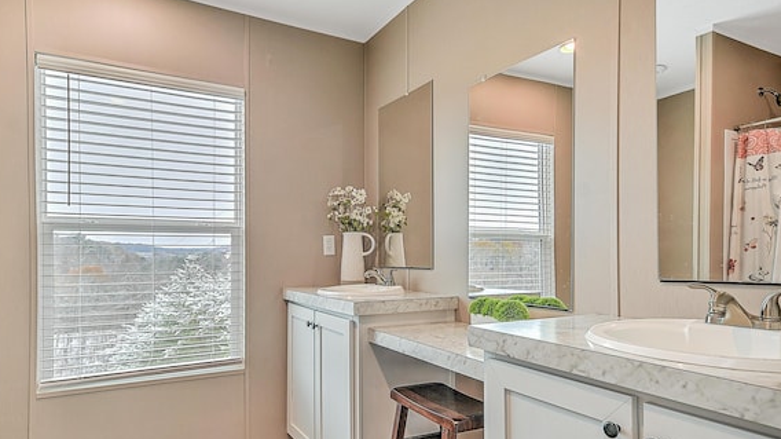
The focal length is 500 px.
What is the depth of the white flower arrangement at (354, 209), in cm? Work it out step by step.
Edges: (327, 209), (375, 209)
True size ≈ 27.4 cm
Apparent size = 375 - 327 = 48 px
Depth = focal length * true size / apparent size = 500 * 27.4 / 48 = 285.4 cm
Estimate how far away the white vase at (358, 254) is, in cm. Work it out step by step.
Edges: (359, 231), (356, 283)
True size ≈ 29.5 cm
Apparent size = sqrt((359 - 356)^2 + (283 - 231)^2) = 52 px
Depth = focal length * true size / apparent size = 500 * 29.5 / 52 = 283.7 cm
